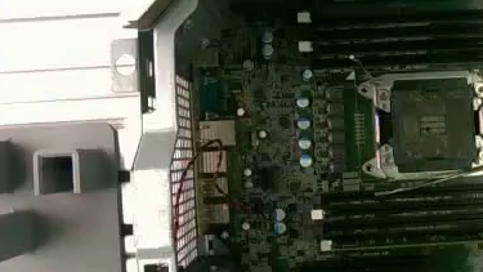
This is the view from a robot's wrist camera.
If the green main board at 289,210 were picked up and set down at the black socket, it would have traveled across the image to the right.
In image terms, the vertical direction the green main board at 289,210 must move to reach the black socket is up.
